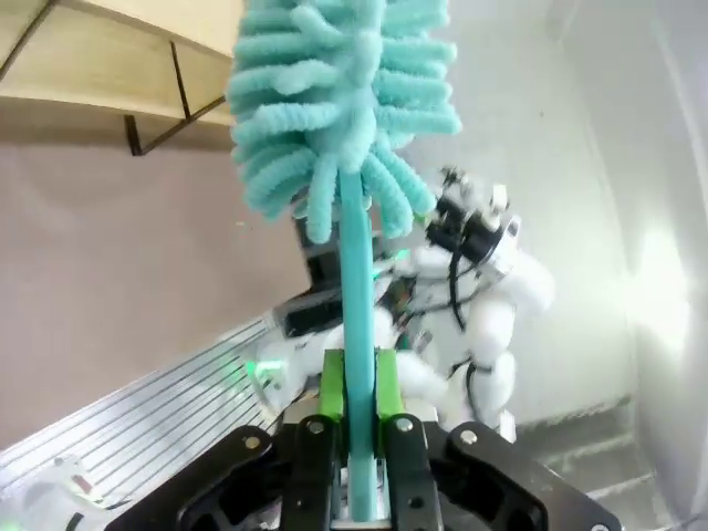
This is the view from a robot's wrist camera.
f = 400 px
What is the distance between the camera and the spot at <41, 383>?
436 mm
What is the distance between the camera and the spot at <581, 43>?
2397 mm
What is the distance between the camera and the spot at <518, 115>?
3166 mm
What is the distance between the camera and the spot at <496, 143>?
3292 mm
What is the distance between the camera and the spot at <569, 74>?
2909 mm
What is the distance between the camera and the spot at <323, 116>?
106 mm
